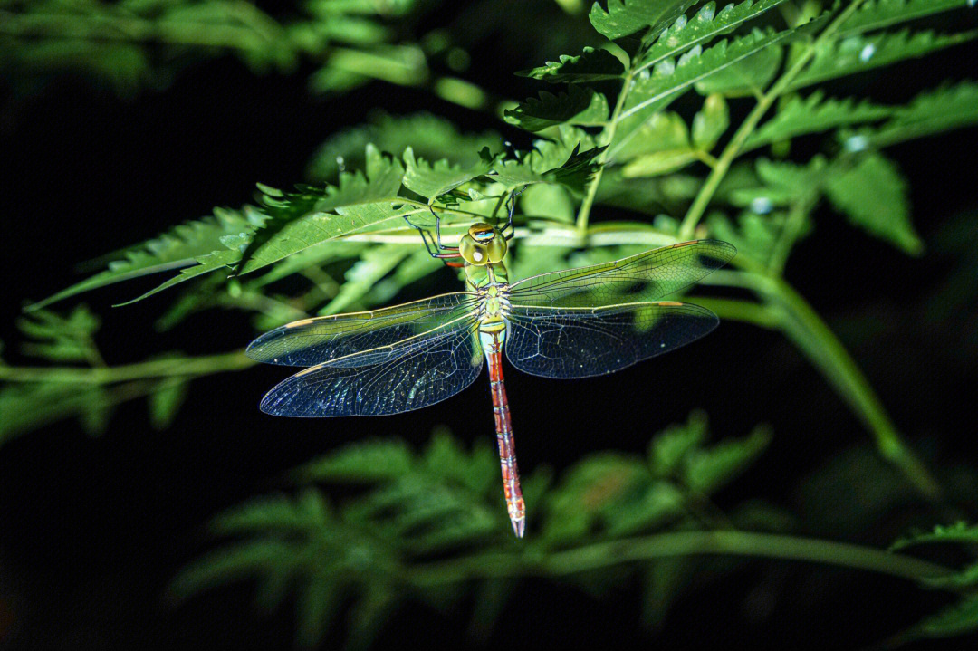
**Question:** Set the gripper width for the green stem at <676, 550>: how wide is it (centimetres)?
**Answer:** 0.5

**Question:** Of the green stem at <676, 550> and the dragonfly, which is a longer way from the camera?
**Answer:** green stem

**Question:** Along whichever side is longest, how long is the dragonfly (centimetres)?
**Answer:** 10.1

